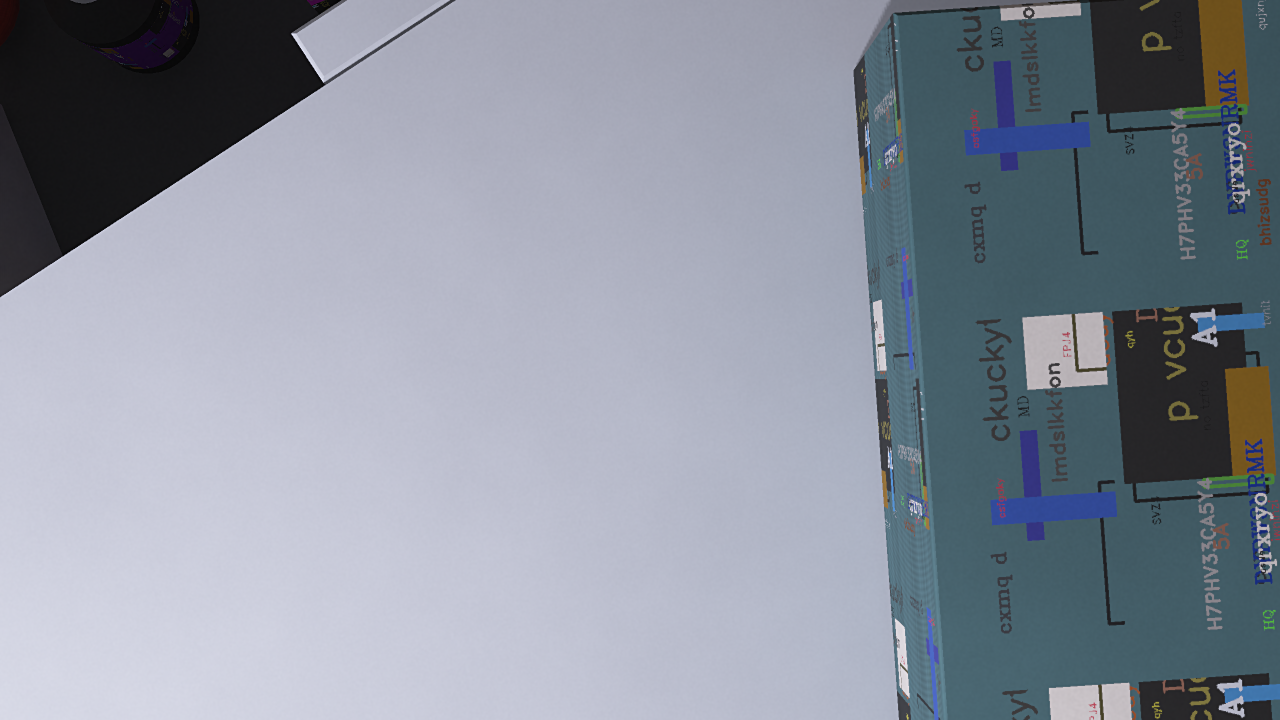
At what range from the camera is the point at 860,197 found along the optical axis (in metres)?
0.399

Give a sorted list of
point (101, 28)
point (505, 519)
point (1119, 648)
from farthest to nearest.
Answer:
point (101, 28) > point (505, 519) > point (1119, 648)

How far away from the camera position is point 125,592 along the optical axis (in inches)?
15.68

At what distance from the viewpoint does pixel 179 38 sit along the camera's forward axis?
38.54 inches

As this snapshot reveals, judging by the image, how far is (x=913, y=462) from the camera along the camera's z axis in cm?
34.9

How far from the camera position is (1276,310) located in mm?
335

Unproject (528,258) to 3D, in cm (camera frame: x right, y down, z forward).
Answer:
(-2.6, -2.4, 39.9)

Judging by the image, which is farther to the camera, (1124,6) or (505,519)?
(505,519)

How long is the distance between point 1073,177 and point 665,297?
0.104m

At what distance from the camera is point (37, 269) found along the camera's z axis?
3.108 feet

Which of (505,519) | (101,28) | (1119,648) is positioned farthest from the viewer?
(101,28)

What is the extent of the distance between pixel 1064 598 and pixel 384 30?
201 millimetres

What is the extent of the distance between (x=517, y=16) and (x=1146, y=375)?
167 millimetres

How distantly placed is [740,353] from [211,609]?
13.8cm

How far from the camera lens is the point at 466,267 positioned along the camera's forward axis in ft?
1.310

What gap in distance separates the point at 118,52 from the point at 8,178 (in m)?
0.098

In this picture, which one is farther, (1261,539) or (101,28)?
(101,28)

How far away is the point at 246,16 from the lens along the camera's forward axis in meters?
1.007

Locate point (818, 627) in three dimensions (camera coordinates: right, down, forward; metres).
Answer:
(0.042, 0.063, 0.398)

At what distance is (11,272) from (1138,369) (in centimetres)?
71.6

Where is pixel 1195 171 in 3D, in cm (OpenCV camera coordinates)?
(11.0, -3.7, 33.5)

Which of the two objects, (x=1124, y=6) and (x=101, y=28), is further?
(x=101, y=28)

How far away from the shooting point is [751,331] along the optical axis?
1.309 feet
